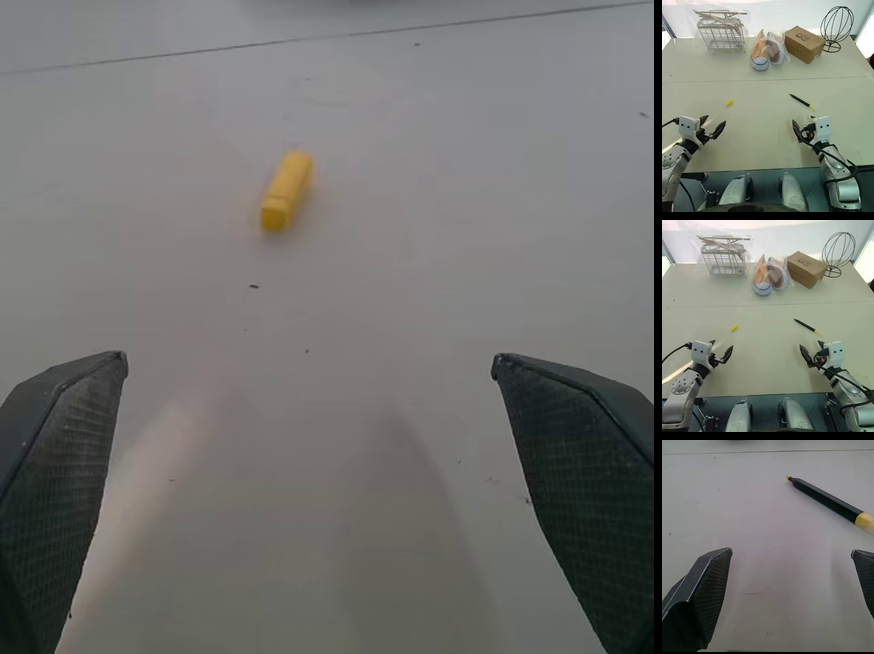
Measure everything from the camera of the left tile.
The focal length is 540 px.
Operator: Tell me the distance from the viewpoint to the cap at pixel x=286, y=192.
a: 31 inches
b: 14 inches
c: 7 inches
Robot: c
